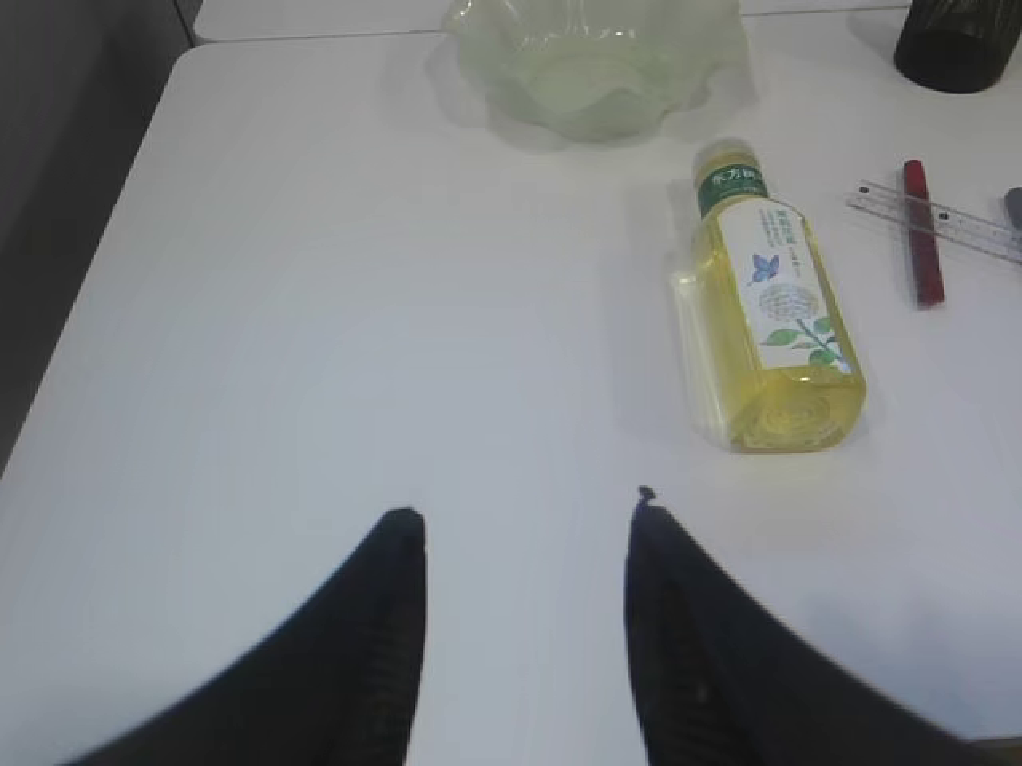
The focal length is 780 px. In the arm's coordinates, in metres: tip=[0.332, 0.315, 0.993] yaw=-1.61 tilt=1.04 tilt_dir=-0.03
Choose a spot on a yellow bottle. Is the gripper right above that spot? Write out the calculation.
Yellow bottle: at (770, 305)
Going straight down, the gripper lands: below the image
Gap right in the image ~ 0.122 m
Gap up in the image ~ 0.213 m
Image right, in the arm's axes = (cos(yaw), sin(yaw)) = (cos(-1.61), sin(-1.61)) = (-0.039, -0.999)
Image up, in the arm's axes = (-sin(yaw), cos(yaw)) = (0.999, -0.039)
Move = gap right * image right + gap up * image up = 0.122 * (-0.039, -0.999) + 0.213 * (0.999, -0.039) = (0.208, -0.130) m
Target = tip + move = (0.332, 0.315) + (0.208, -0.130) = (0.540, 0.185) m
Length of the move = sqrt(0.208**2 + (-0.130)**2) = 0.245 m
Lined up (within 0.02 m)? 0.245 >= 0.02, so no
